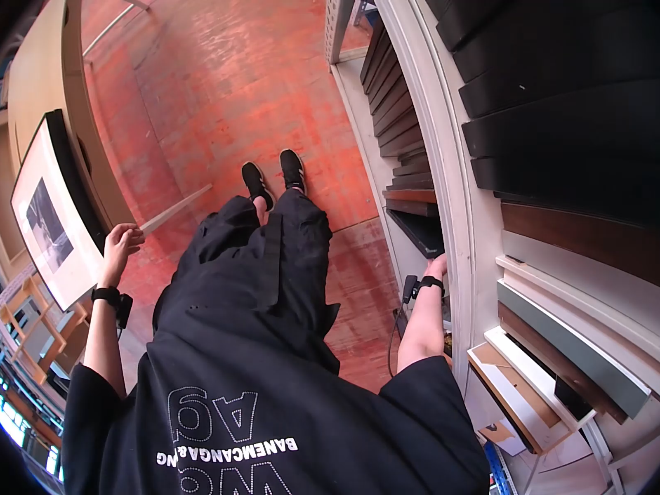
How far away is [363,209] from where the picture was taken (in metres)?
1.29

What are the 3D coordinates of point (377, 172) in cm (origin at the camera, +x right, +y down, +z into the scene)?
(20.0, -31.7, 103.4)

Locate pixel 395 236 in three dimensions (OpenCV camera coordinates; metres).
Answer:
(0.307, -0.052, 1.174)

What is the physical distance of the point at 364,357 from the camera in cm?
165.5

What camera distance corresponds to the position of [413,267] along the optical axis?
1.25 meters

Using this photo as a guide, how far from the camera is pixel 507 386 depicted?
0.24 meters

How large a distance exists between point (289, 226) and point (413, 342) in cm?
36.9

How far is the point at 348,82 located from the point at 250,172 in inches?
24.04

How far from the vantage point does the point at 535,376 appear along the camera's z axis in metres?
0.21

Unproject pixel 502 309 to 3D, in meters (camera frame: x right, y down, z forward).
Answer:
(0.255, 0.094, 0.304)

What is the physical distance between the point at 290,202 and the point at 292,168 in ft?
1.65

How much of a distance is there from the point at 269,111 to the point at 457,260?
1100mm

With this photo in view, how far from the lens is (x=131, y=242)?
1.319 ft

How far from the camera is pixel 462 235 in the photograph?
27.1cm

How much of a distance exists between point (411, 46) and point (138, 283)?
1875 mm

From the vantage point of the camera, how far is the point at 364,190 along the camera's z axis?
1.24m

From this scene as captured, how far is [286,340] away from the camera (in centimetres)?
31.4

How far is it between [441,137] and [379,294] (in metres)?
1.42
